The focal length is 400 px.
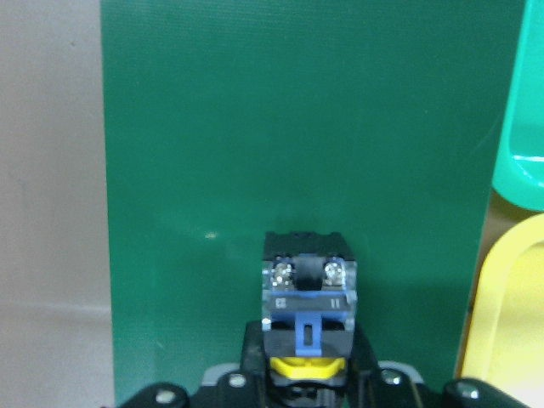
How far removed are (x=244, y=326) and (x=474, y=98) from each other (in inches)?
4.97

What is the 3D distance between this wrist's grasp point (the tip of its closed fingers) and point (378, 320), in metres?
0.034

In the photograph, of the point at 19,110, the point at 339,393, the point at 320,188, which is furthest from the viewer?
the point at 19,110

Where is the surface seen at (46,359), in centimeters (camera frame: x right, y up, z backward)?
(-14.5, -10.0, -25.1)

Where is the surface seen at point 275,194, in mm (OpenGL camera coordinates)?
(1, 4, -153)

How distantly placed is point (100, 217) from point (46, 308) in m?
0.070

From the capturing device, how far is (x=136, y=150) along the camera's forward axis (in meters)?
0.148

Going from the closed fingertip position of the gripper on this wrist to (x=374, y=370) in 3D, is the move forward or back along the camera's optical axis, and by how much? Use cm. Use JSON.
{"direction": "back", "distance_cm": 4.1}

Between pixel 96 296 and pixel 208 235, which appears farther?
pixel 96 296

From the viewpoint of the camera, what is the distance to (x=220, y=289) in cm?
16.2

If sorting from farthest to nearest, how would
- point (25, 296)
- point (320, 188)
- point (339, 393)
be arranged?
point (25, 296), point (320, 188), point (339, 393)

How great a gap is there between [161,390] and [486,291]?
177 millimetres

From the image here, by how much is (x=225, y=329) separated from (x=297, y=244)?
55 millimetres

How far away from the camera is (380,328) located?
0.545 feet

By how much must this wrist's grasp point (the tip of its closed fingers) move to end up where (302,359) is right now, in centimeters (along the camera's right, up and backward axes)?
(-0.2, 0.6, 3.0)

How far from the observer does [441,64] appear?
0.142m

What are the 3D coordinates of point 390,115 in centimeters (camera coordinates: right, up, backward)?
(4.3, 3.3, -14.6)

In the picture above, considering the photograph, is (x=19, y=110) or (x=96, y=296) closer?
(x=19, y=110)

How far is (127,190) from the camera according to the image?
0.151 meters

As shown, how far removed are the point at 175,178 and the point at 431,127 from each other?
0.321 feet

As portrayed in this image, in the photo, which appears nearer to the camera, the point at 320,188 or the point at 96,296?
the point at 320,188

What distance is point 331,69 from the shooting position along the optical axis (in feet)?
0.465

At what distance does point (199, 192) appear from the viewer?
0.152m

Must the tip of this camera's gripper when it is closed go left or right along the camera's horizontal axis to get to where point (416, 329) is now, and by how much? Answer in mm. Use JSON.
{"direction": "right", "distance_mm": 48}

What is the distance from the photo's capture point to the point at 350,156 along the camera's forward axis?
149mm

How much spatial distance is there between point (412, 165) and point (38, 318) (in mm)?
236

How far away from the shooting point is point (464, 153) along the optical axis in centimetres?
14.9
